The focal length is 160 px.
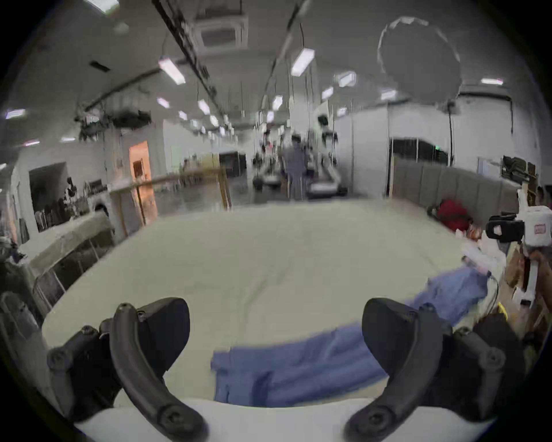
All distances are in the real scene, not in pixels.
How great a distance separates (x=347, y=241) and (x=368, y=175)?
2903 mm

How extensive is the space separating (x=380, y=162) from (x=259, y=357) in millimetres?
3240

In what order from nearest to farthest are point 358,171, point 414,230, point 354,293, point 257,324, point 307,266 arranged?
point 257,324 → point 354,293 → point 307,266 → point 414,230 → point 358,171

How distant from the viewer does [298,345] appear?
0.24m

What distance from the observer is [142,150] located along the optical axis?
5.07 m

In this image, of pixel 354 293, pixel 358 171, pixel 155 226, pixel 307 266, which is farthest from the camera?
pixel 358 171

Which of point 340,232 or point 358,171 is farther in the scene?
point 358,171

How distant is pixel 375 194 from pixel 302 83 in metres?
5.07

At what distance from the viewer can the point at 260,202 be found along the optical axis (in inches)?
124.08

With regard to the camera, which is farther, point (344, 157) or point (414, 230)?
point (344, 157)

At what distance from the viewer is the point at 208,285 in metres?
0.41

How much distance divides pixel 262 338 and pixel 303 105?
657.6 cm

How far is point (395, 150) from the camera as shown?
3427 millimetres

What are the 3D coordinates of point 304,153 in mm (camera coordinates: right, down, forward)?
(531, -1295, 2899)

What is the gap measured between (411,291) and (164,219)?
4.513 feet

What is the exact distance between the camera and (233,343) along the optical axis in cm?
24.9

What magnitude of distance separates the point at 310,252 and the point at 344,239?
17.3cm

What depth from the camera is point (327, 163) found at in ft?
8.37

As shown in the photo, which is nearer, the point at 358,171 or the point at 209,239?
the point at 209,239

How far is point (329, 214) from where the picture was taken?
913 millimetres

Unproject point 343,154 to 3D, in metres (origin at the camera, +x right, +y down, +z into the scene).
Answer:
(1.608, -1.603, 3.502)

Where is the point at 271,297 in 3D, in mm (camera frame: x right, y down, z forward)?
(-11, 183, 370)

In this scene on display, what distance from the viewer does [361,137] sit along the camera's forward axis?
2753 mm
